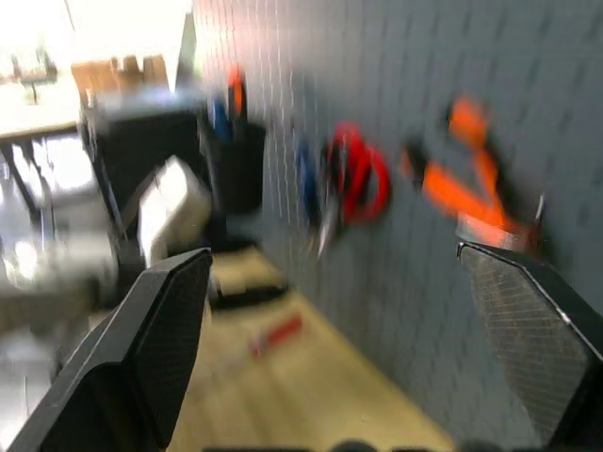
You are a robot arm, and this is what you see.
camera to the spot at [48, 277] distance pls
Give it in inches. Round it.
The spot at [48, 277] sits about 10 in away.
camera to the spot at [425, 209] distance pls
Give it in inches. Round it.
The spot at [425, 209] sits about 12 in away.
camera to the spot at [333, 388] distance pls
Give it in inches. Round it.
The spot at [333, 388] sits about 17 in away.
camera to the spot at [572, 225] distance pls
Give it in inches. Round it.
The spot at [572, 225] sits about 8 in away.
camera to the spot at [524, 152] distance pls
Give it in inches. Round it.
The spot at [524, 152] sits about 9 in away.
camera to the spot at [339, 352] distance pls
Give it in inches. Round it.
The spot at [339, 352] sits about 19 in away.
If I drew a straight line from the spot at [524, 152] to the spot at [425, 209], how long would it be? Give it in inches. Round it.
Estimated: 4 in.
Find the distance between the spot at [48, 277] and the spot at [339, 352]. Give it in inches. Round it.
About 14 in, straight-line.
